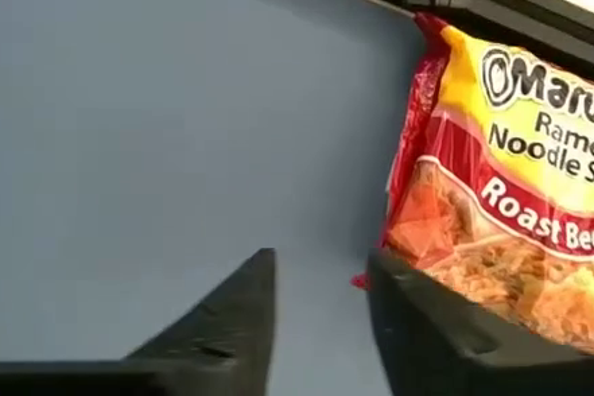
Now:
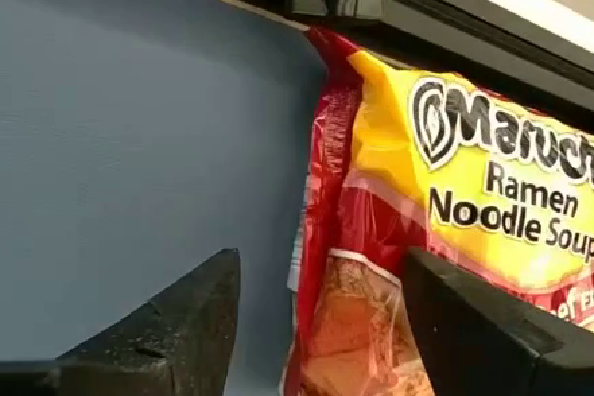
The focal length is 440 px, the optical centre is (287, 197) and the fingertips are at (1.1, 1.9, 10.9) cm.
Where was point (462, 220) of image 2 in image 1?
[514, 149]
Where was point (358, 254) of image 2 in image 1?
[435, 158]
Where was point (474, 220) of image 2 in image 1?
[523, 150]
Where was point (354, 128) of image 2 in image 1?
[442, 78]
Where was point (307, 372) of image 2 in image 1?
[392, 232]
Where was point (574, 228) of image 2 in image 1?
out of view
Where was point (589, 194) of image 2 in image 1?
out of view
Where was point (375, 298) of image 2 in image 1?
[443, 193]
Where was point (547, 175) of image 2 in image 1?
[591, 129]
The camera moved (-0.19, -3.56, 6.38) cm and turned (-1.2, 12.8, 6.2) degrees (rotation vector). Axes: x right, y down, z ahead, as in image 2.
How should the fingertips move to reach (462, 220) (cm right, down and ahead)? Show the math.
Same point in image 1: (514, 149)
Lens distortion: small
Corrected for the turn = (514, 149) rotated by (1.2, -12.8, -6.2) degrees = (395, 127)
Shift in y = 127 - 220 = -93 px
Pixels from centre = 127 - 197 = -70 px
Depth = (focal length · move down - pixels from centre · move ahead) / shift = (440 · (-3.56) - (-70) · 6.38) / (-93) = (-1566.4 - (-446.6)) / (-93) = -1119.8 / (-93) = 12.0 cm
Right of the camera = (x - centre x) · depth / focal length = (462 - 287) · 12.0 / 440 = 4.8 cm
Down from the camera = (y - centre y) · depth / focal length = (220 - 197) · 12.0 / 440 = 0.6 cm
Offset = (right, down, depth) - fingertips = (4.8, 0.6, 12.0) - (1.1, 1.9, 10.9) = (3.7, -1.3, 1.1) cm
If I closed now, would that point be between the fingertips? maybe
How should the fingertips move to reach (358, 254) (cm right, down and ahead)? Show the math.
Same point in image 1: (435, 158)
Lens distortion: small
Corrected for the turn = (435, 158) rotated by (1.2, -12.8, -6.2) degrees = (327, 141)
Shift in y = 141 - 254 = -113 px
Pixels from centre = 141 - 197 = -56 px
Depth = (focal length · move down - pixels from centre · move ahead) / shift = (440 · (-3.56) - (-56) · 6.38) / (-113) = (-1566.4 - (-357.28)) / (-113) = -1209.12 / (-113) = 10.7 cm
Right of the camera = (x - centre x) · depth / focal length = (358 - 287) · 10.7 / 440 = 1.7 cm
Down from the camera = (y - centre y) · depth / focal length = (254 - 197) · 10.7 / 440 = 1.4 cm
Offset = (right, down, depth) - fingertips = (1.7, 1.4, 10.7) - (1.1, 1.9, 10.9) = (0.6, -0.5, -0.2) cm
If I closed now, would that point be between the fingertips? yes
